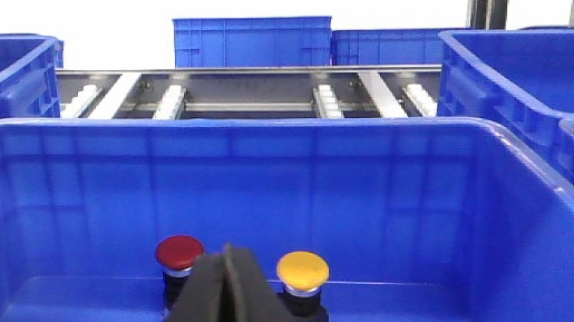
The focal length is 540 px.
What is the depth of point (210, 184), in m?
0.460
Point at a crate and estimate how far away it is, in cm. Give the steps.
Pixel: (295, 41)
Edge pixels: (175, 43), (329, 41)
Size in the image = √((329 − 175)² + (43 − 41)²) = 154 px
Real size ≈ 37.5 cm
Depth = focal length × real size ÷ size in the image = 540 × 37.5 ÷ 154 = 131.5 cm
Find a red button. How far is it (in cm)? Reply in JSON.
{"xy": [176, 253], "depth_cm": 41.9}
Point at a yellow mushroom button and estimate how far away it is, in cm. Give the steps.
Pixel: (302, 270)
Edge pixels: (278, 271), (328, 271)
Size in the image = 328 − 278 = 50 px
Real size ≈ 3.6 cm
Depth = focal length × real size ÷ size in the image = 540 × 3.6 ÷ 50 = 38.9 cm
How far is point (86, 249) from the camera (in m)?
0.494
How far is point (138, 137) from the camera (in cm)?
44.8
